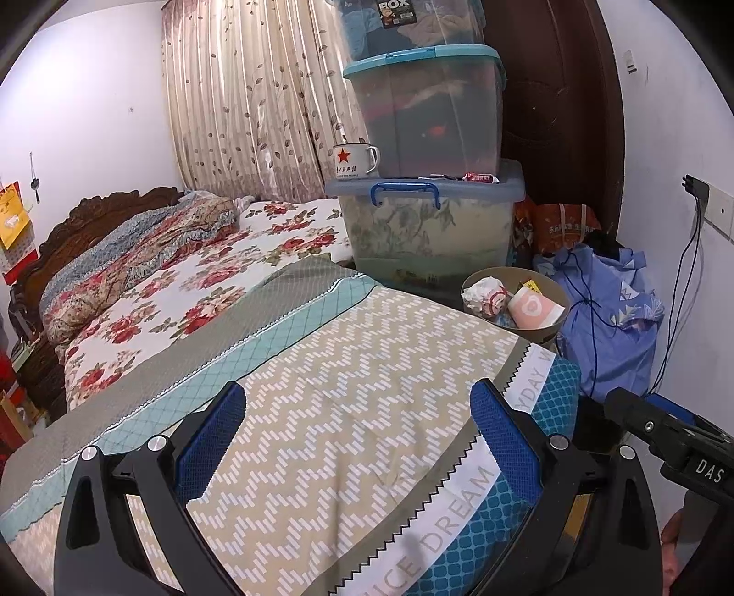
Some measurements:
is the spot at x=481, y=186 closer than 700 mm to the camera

yes

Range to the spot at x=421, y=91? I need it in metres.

0.464

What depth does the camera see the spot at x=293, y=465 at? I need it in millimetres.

253

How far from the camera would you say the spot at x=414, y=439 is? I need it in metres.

0.264

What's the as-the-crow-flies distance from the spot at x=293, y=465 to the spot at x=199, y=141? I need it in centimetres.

230.2

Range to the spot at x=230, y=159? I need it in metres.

1.563

